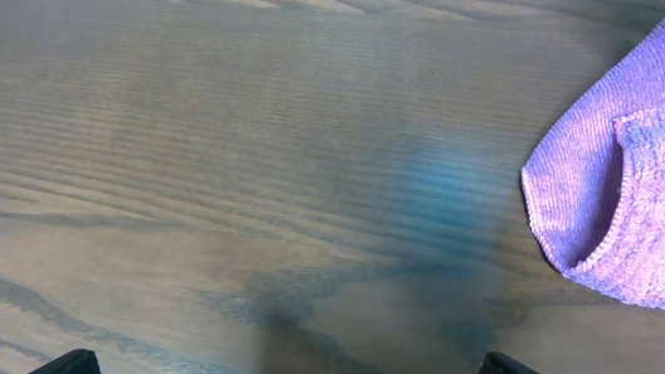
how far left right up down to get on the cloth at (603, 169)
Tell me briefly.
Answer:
Approximately 0.170 m right and 0.006 m up.
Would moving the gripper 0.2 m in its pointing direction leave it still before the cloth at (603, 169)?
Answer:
nope
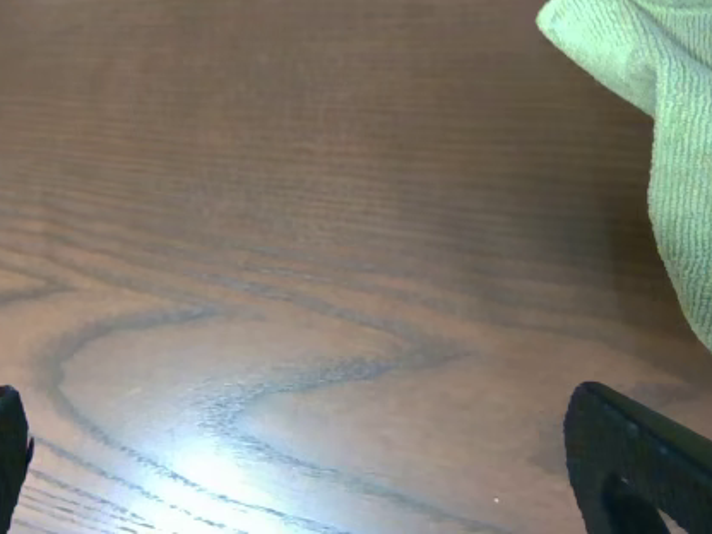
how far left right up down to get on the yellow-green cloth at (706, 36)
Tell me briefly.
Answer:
Approximately 0.166 m right and 0.048 m up.
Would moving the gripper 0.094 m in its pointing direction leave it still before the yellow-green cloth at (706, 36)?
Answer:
yep
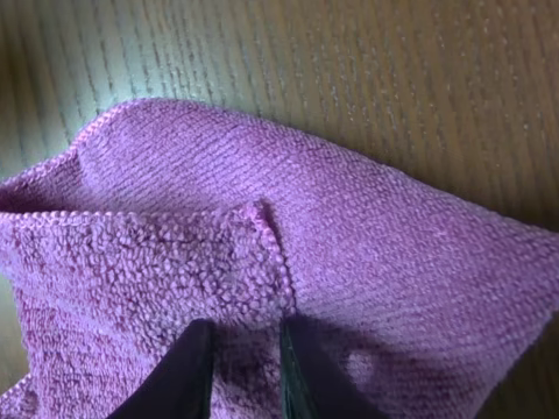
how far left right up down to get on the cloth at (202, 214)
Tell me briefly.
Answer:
Approximately 0.010 m left and 0.028 m up.
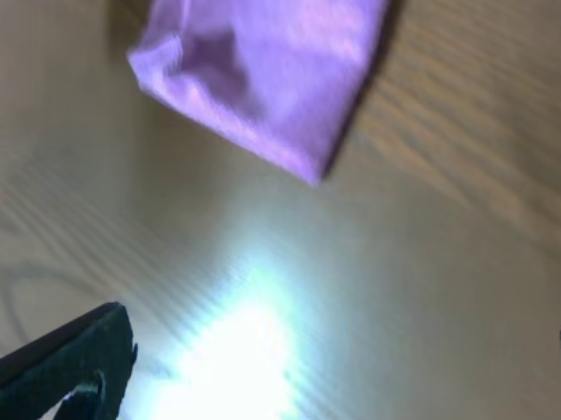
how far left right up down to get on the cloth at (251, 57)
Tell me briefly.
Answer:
Approximately 0.059 m left and 0.019 m up.
